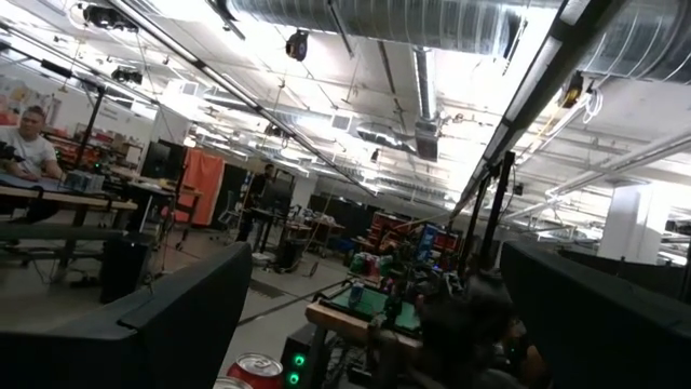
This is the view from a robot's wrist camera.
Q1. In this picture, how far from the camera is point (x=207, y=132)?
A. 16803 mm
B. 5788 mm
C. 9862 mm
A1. B

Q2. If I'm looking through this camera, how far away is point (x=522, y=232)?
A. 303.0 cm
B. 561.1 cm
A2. B

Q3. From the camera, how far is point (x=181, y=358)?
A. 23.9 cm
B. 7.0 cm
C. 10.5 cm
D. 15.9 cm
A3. B

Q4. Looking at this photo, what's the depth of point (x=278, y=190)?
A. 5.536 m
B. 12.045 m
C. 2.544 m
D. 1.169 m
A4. A

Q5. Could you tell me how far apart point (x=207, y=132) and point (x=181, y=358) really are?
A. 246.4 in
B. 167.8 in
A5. A

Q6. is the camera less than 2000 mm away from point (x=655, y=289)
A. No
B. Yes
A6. A

